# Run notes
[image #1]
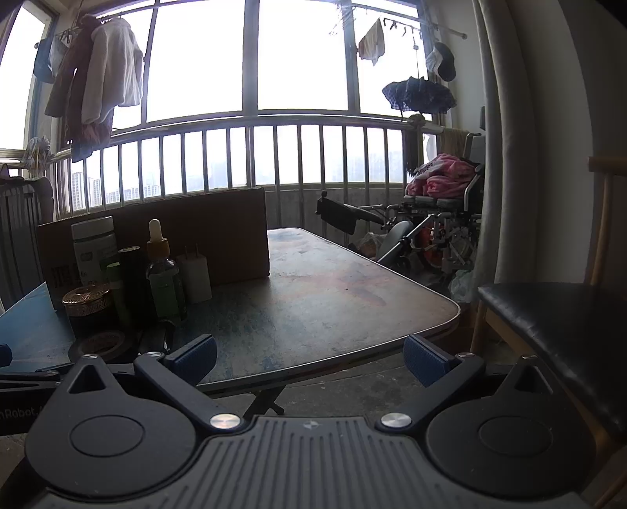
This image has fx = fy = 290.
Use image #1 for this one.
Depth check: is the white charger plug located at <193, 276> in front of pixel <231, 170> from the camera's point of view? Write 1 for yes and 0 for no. 1
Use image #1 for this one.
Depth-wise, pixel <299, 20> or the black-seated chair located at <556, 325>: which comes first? The black-seated chair located at <556, 325>
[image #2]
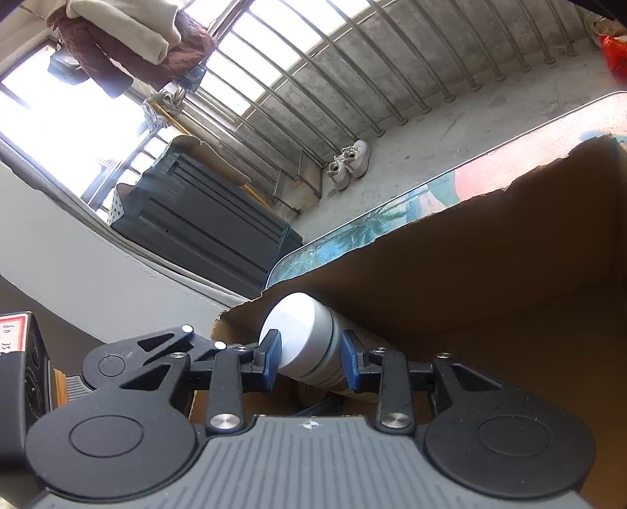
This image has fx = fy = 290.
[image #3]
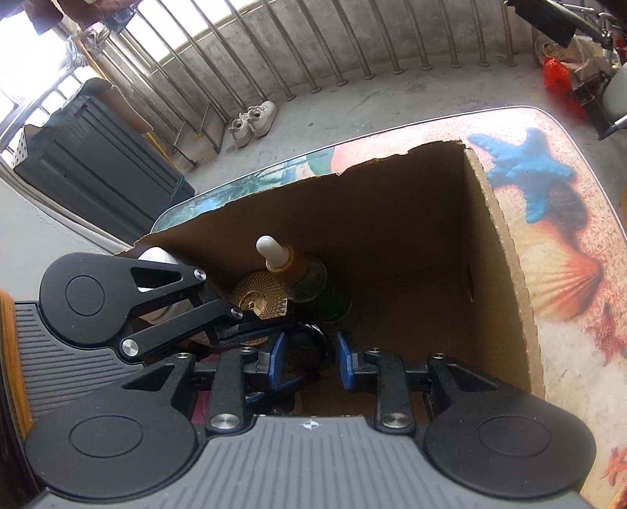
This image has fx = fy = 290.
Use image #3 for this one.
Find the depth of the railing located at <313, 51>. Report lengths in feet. About 4.1 ft
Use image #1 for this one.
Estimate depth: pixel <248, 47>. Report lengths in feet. About 5.5 ft
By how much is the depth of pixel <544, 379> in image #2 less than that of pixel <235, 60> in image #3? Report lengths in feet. 3.7 ft
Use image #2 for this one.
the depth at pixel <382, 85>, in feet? About 4.2 ft
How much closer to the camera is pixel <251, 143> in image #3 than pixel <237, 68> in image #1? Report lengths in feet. 1.1 ft
